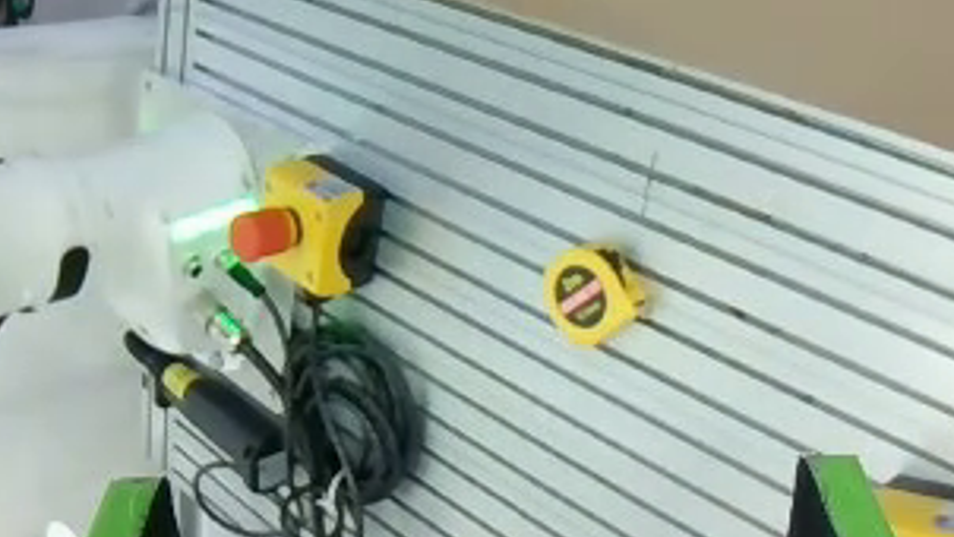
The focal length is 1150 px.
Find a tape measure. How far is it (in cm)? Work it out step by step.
Location: (589, 282)
Opposite edges: (565, 255), (615, 331)
Span in the image = sqrt((615 - 565)**2 + (331 - 255)**2) = 91 px
Physical span ~ 5.6 cm
Distance from the camera = focal length * physical span / span in the image = 1150 * 5.6 / 91 = 70.8 cm
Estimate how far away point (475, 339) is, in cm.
79.3
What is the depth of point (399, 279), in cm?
83.8
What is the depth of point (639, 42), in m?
0.49
